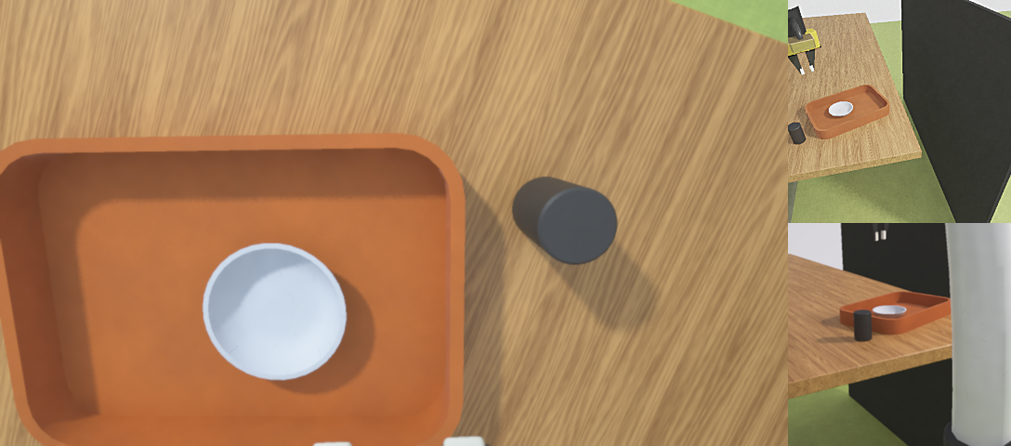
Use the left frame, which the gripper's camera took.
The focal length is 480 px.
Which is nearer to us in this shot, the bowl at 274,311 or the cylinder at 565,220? The cylinder is nearer the lens.
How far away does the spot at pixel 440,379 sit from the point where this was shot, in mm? It's about 304 mm away.
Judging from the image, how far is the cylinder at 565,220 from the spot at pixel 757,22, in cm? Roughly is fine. I get 128 cm.
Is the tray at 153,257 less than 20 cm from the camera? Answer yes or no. no
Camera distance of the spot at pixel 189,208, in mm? The spot at pixel 189,208 sits about 288 mm away.
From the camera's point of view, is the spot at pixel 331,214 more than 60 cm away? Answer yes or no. no
